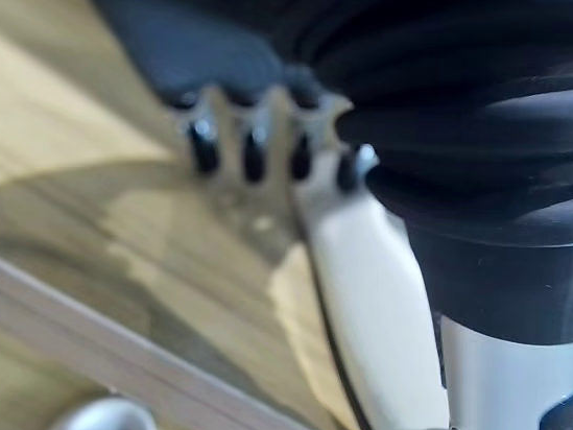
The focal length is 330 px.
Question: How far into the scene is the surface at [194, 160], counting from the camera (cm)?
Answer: 24.4cm.

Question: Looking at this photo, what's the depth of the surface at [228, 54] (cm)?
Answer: 9.0cm.

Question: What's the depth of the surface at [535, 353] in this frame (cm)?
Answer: 8.9cm.

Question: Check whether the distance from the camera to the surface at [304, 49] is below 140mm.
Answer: Yes.

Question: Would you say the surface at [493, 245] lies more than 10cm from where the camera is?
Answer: No.

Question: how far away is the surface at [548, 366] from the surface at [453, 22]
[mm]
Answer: 95mm.

